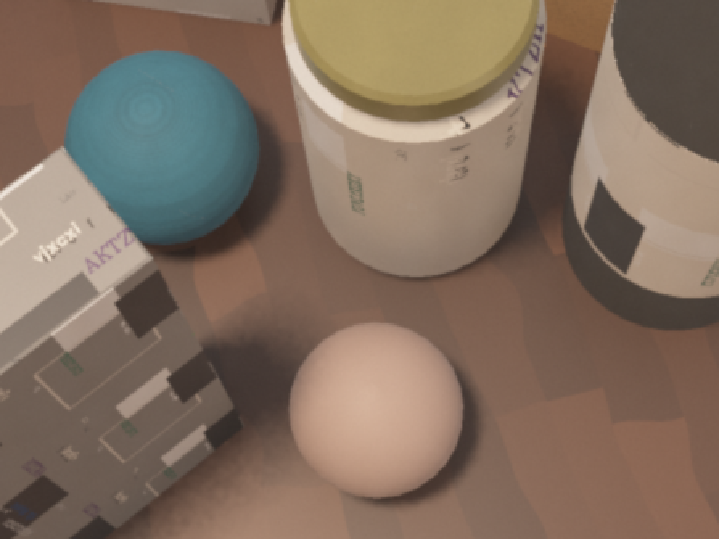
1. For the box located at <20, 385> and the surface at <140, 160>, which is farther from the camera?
The surface at <140, 160>.
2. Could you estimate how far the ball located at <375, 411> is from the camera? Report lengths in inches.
About 18.0 inches.
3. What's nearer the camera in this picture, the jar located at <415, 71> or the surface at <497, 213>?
The jar located at <415, 71>.
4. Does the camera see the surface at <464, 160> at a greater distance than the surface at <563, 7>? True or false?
False.
